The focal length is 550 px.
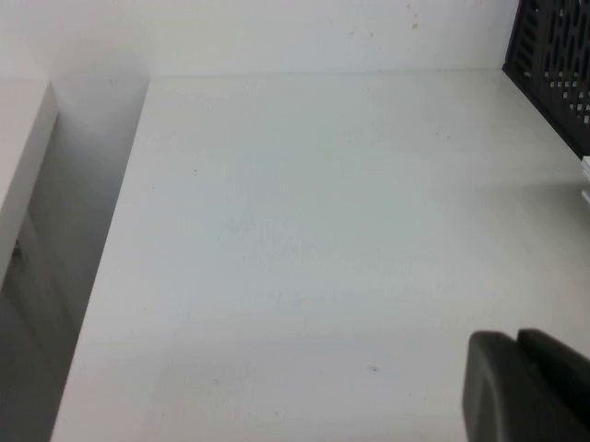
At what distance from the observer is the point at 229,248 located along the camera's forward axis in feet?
1.27

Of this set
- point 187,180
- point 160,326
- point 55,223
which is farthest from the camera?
point 55,223

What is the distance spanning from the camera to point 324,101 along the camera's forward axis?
0.56 m

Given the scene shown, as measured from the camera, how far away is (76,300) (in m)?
0.78

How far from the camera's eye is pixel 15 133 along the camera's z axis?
503 millimetres

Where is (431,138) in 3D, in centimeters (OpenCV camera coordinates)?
(12.6, -8.1, 50.3)

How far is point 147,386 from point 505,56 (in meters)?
0.51

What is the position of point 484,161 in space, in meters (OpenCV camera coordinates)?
(0.163, -0.057, 0.473)

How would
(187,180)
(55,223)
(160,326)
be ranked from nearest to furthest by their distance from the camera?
(160,326), (187,180), (55,223)

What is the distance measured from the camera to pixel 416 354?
317 mm

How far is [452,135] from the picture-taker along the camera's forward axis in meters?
0.51

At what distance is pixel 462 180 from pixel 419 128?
0.09 meters

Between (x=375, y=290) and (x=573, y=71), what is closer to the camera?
(x=375, y=290)

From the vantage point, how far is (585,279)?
1.185 ft

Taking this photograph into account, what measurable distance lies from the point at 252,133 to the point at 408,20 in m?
0.21

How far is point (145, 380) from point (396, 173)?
261 mm

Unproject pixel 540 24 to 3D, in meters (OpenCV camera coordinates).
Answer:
(0.236, -0.194, 0.531)

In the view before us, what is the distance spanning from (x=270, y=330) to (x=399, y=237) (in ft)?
0.41

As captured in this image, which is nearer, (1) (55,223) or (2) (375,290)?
(2) (375,290)

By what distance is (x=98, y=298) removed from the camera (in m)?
0.35

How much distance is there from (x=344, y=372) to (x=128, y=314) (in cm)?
13.4

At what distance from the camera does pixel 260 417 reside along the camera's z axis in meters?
0.29
